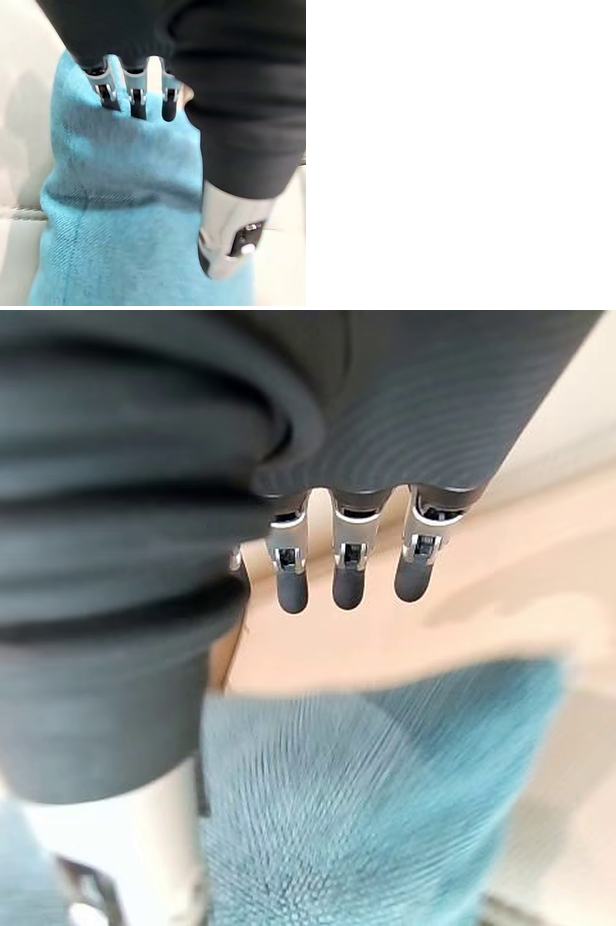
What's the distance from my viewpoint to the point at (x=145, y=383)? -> Depth: 1.7 in.
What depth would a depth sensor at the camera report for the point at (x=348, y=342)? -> It's about 2.0 in away.
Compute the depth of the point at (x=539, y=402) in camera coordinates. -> I'd say 3.0 in.
